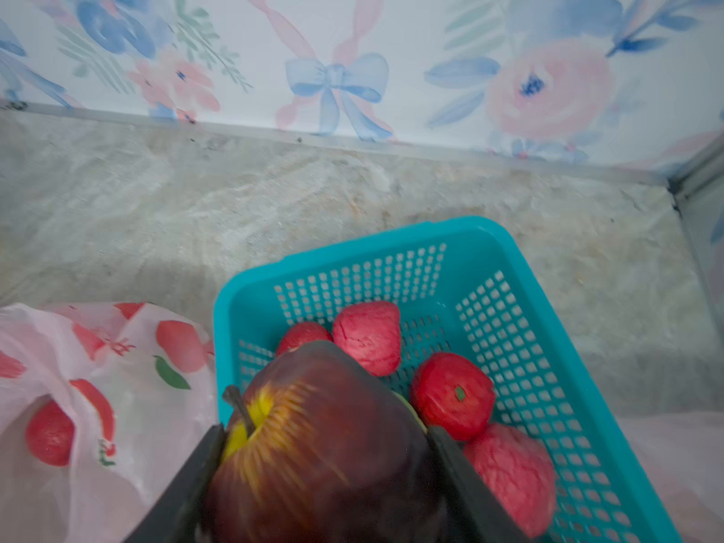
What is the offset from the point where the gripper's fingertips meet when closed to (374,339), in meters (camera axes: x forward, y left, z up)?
(0.194, -0.017, -0.009)

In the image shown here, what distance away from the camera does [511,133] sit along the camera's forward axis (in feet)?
1.444

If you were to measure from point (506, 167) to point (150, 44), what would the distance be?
0.543 m

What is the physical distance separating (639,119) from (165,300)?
626mm

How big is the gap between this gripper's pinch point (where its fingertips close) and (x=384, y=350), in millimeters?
196

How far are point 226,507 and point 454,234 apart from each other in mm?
265

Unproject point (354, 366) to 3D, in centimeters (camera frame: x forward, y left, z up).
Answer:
(8.5, 0.2, -2.5)

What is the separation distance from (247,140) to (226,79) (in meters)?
0.086

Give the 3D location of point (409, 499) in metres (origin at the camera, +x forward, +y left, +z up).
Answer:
(0.070, -0.010, -0.048)

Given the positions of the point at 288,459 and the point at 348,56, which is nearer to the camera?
the point at 288,459

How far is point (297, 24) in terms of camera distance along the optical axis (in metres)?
0.367

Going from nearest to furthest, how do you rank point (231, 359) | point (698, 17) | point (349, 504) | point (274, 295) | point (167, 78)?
point (349, 504) < point (231, 359) < point (274, 295) < point (698, 17) < point (167, 78)

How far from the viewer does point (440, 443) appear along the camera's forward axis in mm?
85

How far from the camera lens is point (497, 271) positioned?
0.294 metres

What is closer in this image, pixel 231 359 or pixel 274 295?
pixel 231 359

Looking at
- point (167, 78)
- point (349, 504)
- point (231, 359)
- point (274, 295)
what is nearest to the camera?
point (349, 504)

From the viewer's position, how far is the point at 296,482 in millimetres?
62

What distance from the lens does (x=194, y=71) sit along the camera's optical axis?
429 millimetres

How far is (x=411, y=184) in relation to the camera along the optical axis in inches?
18.34

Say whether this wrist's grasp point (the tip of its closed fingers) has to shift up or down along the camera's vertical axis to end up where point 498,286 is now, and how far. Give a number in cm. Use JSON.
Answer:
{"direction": "up", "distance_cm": 3.7}

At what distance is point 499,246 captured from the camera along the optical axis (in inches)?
11.27

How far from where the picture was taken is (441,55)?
0.375m

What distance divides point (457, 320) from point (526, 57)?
0.294 metres

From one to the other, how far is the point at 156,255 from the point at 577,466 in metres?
0.495

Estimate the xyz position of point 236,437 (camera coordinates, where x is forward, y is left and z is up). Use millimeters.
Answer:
(76, 32, -40)

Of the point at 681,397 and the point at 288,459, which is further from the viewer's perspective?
the point at 681,397

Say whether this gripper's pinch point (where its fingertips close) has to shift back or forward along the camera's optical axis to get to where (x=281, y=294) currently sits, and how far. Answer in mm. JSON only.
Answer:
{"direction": "forward", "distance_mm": 184}
